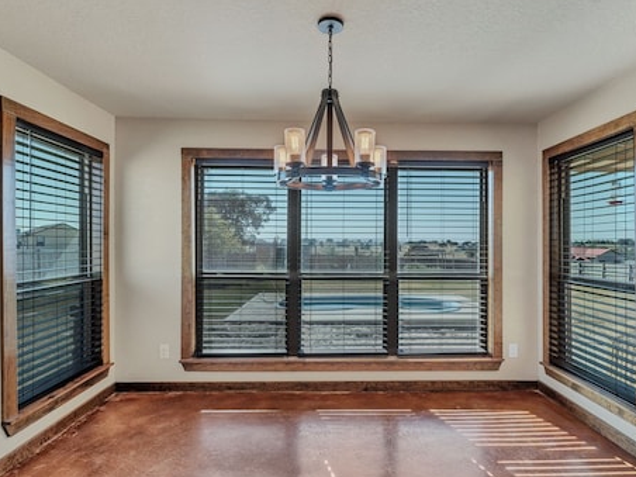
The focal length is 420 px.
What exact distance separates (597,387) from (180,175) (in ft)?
12.2

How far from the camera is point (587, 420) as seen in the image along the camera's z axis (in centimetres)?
305

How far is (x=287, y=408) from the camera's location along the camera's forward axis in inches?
134

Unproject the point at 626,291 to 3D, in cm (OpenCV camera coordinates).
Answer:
(207, 36, 276)

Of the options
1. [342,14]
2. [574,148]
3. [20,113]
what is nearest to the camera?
[342,14]

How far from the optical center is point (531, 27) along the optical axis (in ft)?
6.98

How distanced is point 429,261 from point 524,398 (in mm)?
1421

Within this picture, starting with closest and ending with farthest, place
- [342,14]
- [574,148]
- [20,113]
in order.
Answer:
[342,14] → [20,113] → [574,148]

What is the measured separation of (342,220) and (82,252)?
2.19 m

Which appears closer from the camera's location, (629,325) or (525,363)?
(629,325)

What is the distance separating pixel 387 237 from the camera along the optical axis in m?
3.91

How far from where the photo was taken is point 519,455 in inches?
103

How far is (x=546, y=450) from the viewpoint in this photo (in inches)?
105

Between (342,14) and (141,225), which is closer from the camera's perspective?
(342,14)

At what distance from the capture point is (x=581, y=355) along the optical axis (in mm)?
3249

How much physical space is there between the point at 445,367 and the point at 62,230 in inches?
132

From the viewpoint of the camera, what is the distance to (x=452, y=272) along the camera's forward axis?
392 centimetres

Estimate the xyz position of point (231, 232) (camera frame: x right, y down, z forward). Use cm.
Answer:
(-79, -5, 389)

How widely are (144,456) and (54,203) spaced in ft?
6.06

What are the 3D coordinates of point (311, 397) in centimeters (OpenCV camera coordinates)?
(-5, 138, 365)

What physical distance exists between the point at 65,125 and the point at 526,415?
4091 mm

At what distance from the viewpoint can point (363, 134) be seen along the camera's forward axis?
85.0 inches
